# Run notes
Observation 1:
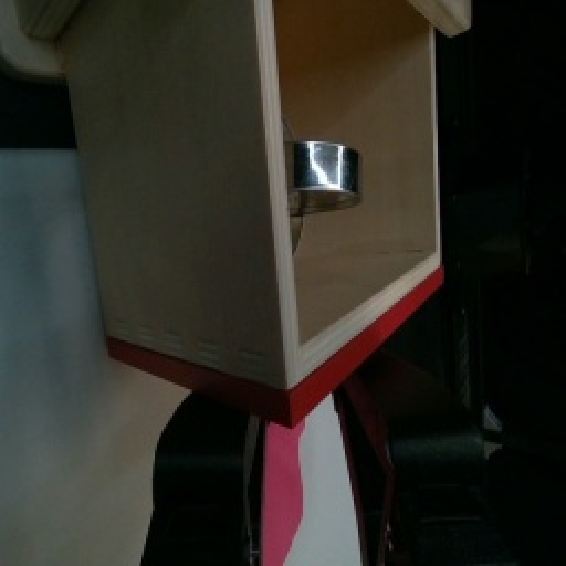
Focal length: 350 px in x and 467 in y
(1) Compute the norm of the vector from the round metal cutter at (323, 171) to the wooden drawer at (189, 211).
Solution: 4.8 centimetres
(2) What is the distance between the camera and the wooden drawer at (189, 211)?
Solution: 9.2 centimetres
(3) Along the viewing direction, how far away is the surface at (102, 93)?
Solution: 10.9 centimetres
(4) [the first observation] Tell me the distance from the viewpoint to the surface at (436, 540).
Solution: 6.4 centimetres
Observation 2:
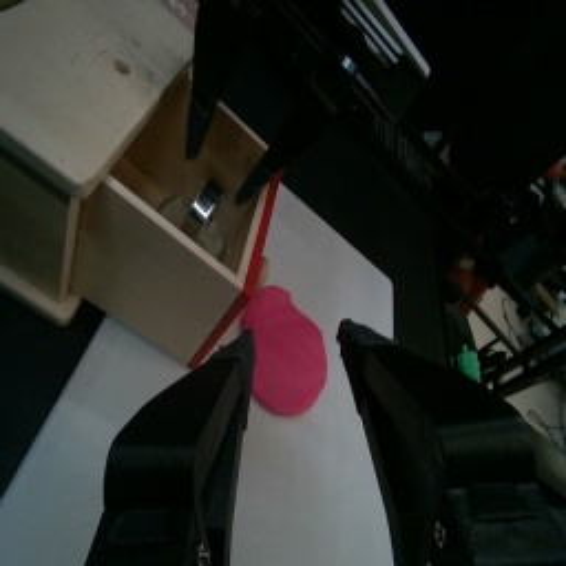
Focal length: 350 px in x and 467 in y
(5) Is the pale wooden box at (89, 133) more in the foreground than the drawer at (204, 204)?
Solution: Yep
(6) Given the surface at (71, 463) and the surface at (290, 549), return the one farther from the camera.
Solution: The surface at (290, 549)
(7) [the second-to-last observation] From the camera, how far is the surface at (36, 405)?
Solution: 12.1 centimetres
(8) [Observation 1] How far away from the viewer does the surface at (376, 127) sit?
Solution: 15.8 centimetres
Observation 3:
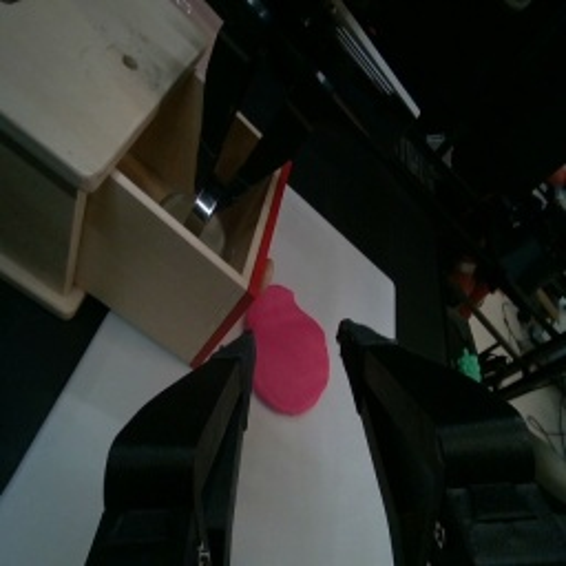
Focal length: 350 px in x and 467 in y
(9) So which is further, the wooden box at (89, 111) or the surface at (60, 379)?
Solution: The surface at (60, 379)
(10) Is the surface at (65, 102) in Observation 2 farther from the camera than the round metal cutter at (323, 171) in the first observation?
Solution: Yep
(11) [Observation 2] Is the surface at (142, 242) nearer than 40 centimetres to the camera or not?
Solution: Yep
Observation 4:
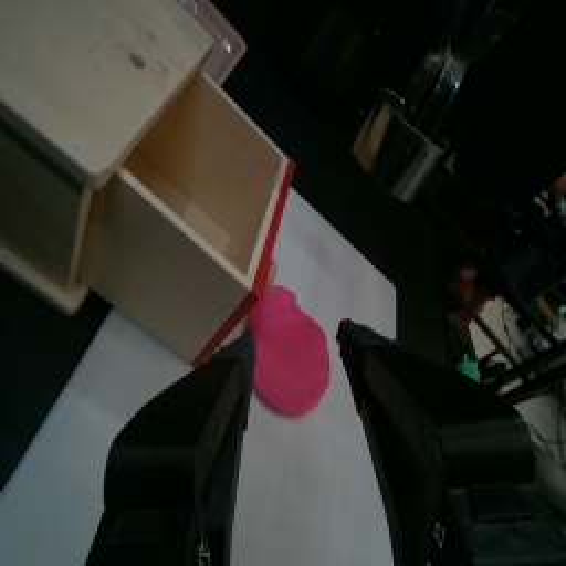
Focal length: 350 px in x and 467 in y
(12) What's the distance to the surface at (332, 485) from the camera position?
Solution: 30.2 centimetres
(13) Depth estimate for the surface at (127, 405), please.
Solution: 23.1 centimetres
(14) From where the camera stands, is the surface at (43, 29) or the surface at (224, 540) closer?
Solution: The surface at (224, 540)
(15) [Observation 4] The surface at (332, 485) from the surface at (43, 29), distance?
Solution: 30.7 centimetres
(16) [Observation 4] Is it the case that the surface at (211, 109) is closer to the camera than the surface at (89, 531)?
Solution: Nope
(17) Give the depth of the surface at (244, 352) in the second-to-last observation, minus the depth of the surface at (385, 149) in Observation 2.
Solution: -51.8 centimetres
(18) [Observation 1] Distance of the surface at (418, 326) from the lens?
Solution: 42.9 centimetres
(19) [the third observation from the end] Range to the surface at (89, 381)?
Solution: 22.7 centimetres
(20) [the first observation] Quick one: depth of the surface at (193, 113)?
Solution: 8.4 centimetres
